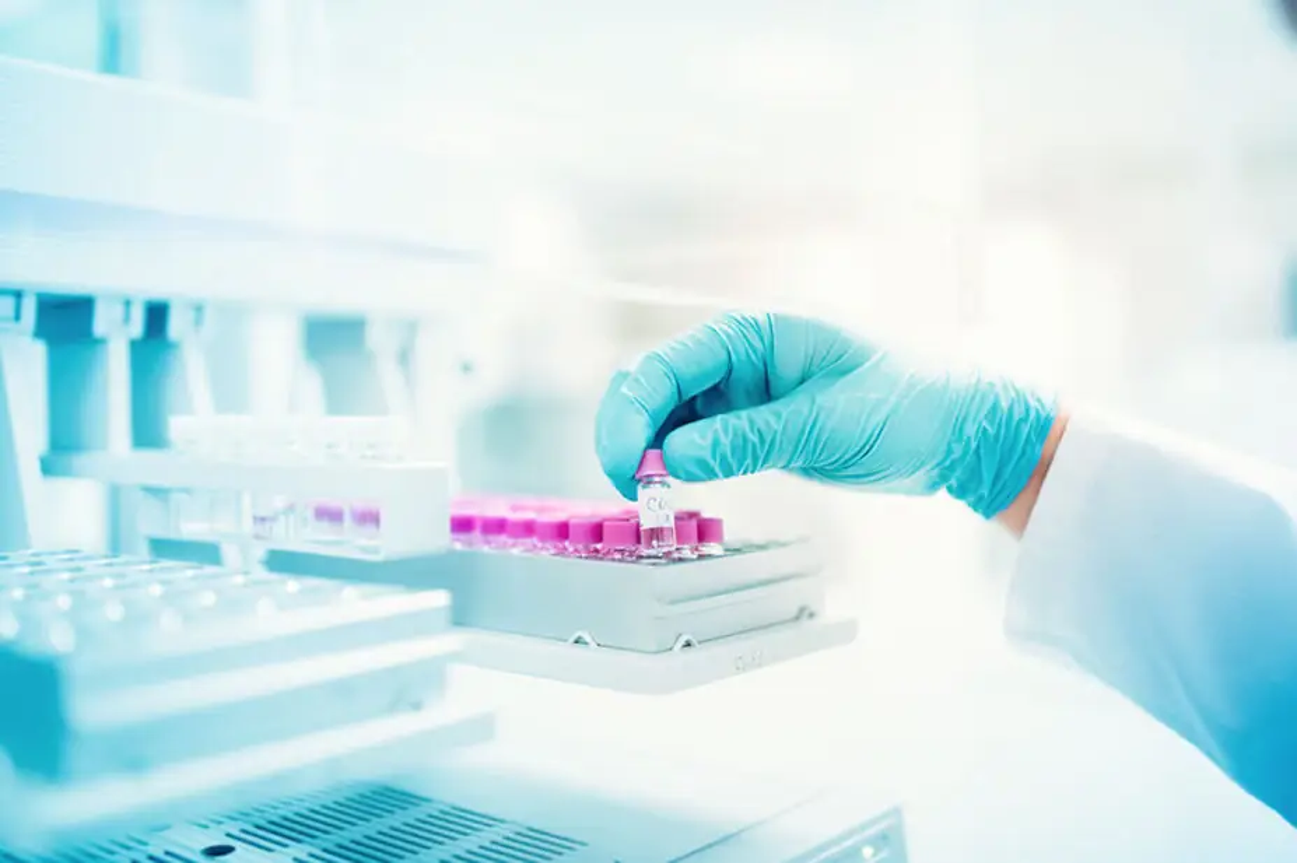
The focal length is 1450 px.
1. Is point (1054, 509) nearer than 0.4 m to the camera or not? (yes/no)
no
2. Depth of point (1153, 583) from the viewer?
51.1 cm
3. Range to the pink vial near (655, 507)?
44.8 cm
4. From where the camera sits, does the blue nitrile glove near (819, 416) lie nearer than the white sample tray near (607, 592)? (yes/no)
no
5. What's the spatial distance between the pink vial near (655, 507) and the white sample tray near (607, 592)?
4.5 cm
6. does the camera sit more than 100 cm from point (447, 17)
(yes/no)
no
